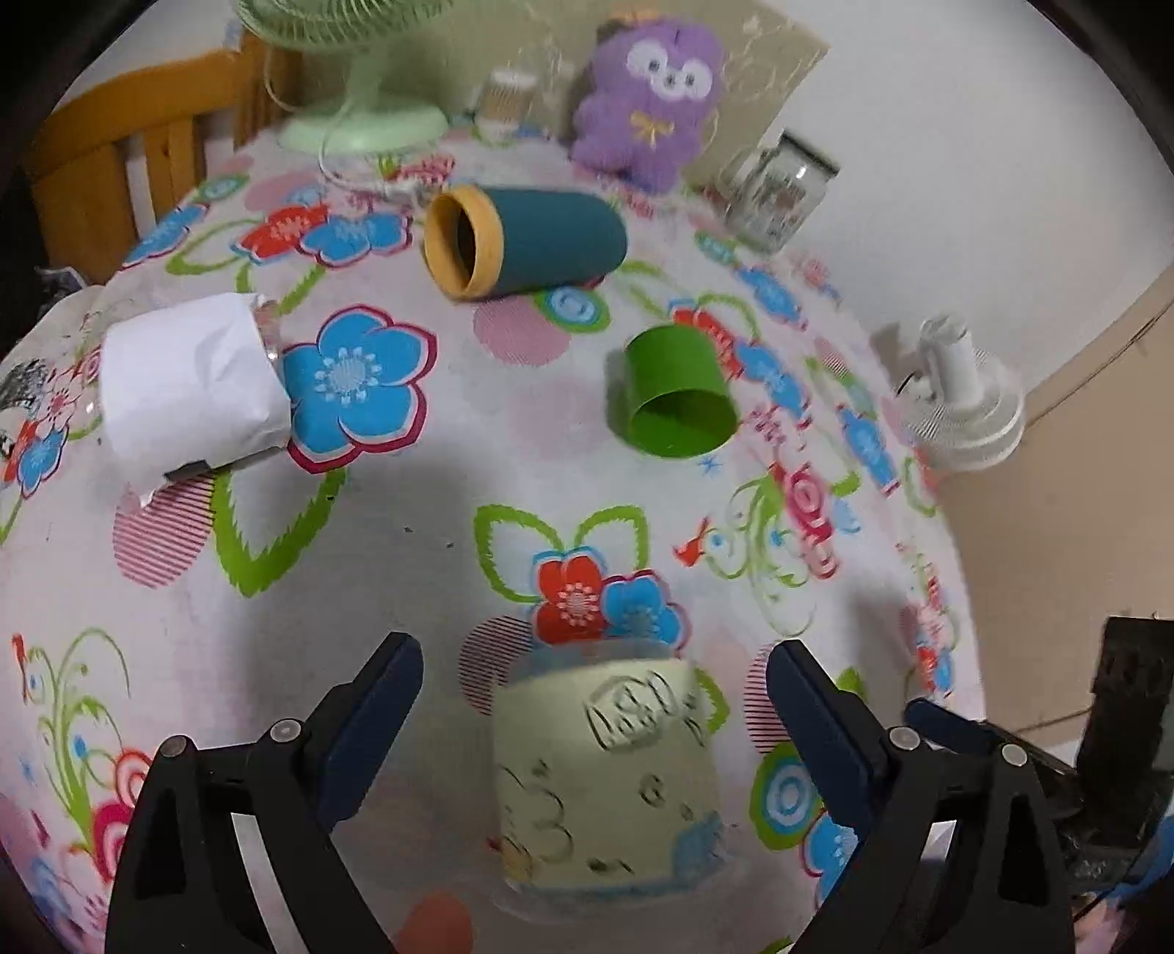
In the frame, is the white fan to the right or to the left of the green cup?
Right
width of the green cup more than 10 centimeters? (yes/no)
No
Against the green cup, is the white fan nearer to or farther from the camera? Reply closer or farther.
Farther
